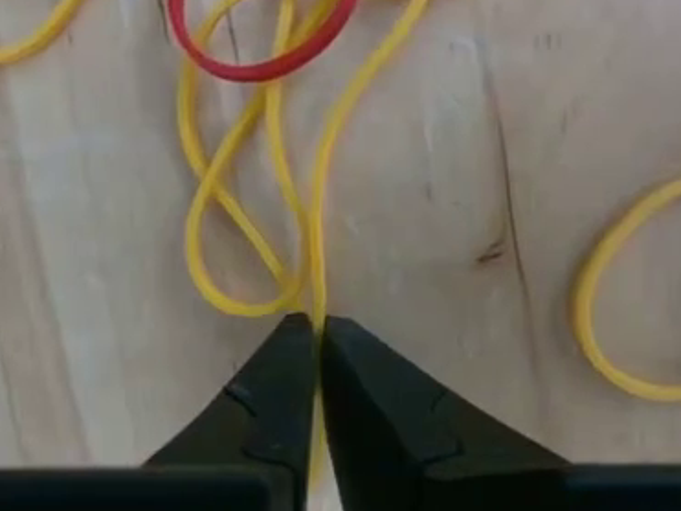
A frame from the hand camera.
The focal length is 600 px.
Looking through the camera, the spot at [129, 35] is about 0.09 metres away.
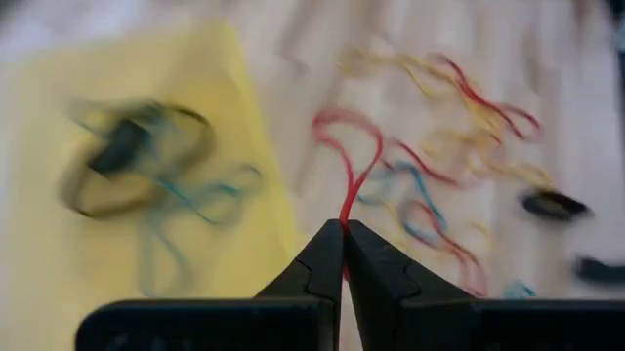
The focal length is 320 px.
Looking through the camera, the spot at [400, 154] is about 0.32 metres away.
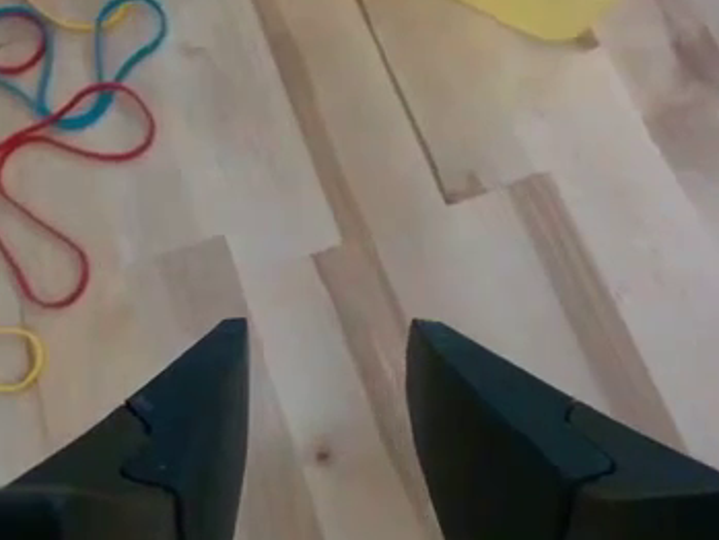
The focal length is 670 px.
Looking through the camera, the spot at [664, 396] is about 0.26 metres away.
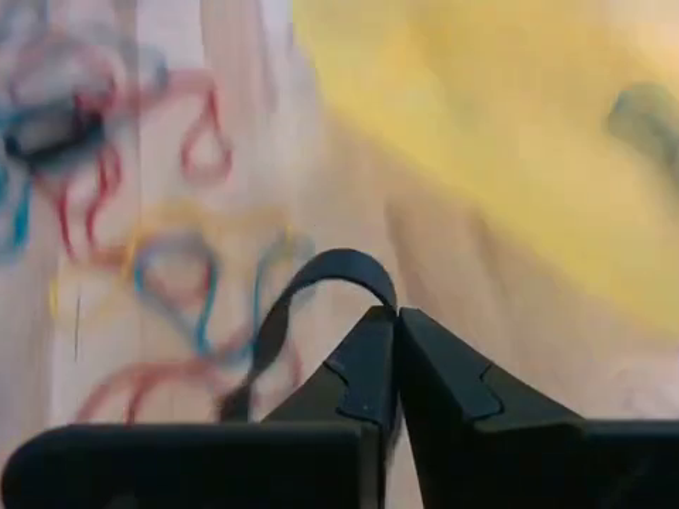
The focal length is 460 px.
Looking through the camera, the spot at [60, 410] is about 0.22 metres away.
